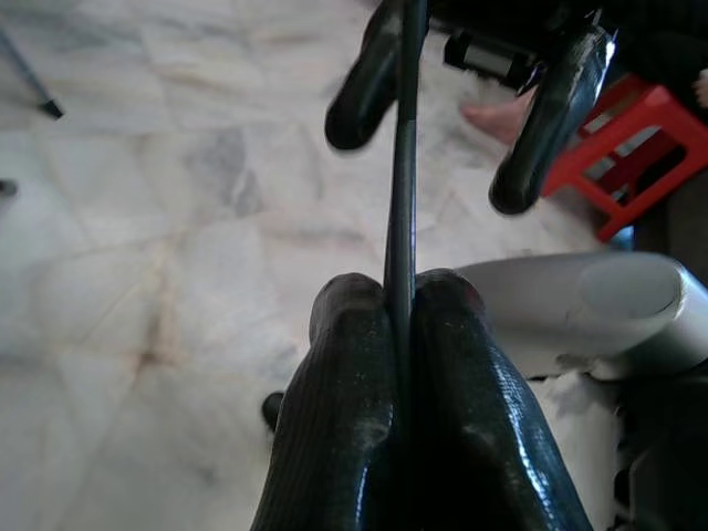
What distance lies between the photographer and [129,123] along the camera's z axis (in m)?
0.955

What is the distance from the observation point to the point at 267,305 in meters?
0.899

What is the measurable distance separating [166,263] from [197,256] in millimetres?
59

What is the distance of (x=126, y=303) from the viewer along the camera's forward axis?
804 millimetres

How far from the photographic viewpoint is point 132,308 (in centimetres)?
80.4

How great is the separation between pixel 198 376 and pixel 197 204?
359 millimetres

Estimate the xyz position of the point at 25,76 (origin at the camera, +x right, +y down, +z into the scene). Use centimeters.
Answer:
(-61.8, -34.9, 83.4)

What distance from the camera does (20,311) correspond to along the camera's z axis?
757mm

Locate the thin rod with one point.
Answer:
[402,167]

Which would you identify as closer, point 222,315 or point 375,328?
point 375,328

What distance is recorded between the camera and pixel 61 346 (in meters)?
0.748

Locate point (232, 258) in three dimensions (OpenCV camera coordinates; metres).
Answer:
(-0.255, -0.013, 0.914)

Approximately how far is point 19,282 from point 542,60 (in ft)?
2.953

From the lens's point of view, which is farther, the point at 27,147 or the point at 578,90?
the point at 27,147

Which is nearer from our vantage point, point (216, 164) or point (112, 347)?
point (112, 347)

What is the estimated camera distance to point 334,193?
1105 mm

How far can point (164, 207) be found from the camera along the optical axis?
0.904 metres

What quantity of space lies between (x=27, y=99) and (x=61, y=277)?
385 mm
